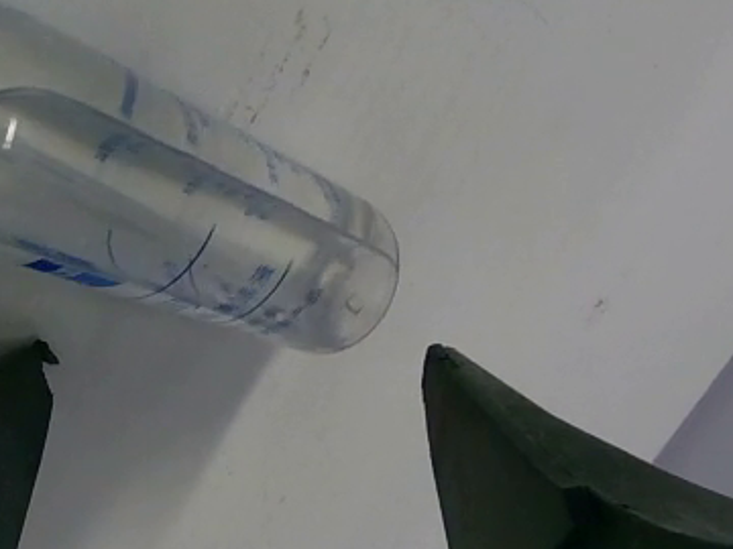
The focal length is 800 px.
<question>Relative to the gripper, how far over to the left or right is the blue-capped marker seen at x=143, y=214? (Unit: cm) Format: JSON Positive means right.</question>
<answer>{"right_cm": -1.1}</answer>
